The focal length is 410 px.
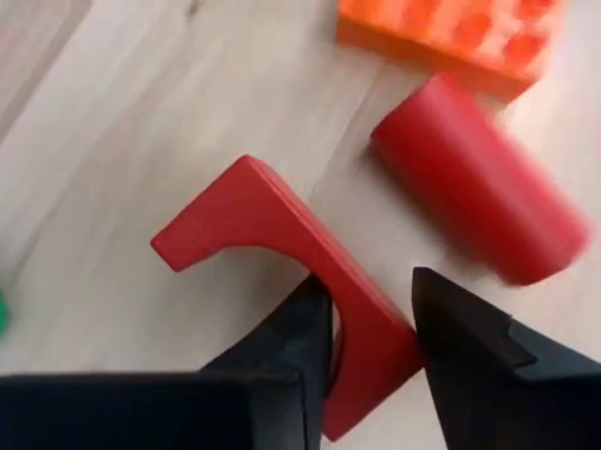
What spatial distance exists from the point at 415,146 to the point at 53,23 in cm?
12.0

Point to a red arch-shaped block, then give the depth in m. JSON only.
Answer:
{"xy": [268, 225], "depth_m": 0.086}

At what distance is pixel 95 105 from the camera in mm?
132

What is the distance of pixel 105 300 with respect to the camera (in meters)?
0.13

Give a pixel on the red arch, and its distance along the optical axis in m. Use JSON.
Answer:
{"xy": [367, 363], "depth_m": 0.089}

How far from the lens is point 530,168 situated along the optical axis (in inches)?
4.16

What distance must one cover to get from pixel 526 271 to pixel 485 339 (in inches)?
1.93

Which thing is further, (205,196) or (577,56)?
(577,56)

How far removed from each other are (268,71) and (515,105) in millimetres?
83

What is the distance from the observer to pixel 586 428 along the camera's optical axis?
43mm

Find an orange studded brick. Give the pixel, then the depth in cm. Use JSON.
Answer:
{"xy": [456, 30], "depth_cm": 11.5}

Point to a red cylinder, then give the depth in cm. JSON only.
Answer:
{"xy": [480, 181], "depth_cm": 10.4}

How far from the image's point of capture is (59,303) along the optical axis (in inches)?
5.02

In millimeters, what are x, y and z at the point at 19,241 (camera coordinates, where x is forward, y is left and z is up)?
(129, 85, -5)

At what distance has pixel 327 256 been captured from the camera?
8.6cm

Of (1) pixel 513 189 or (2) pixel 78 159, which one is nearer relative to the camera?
(1) pixel 513 189

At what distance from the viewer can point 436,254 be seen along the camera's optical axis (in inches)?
5.01

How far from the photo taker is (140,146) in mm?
131

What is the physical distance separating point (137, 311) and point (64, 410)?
0.315 feet

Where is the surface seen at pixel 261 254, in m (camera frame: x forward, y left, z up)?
(0.128, 0.012, -0.009)

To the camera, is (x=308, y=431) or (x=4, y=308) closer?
(x=308, y=431)
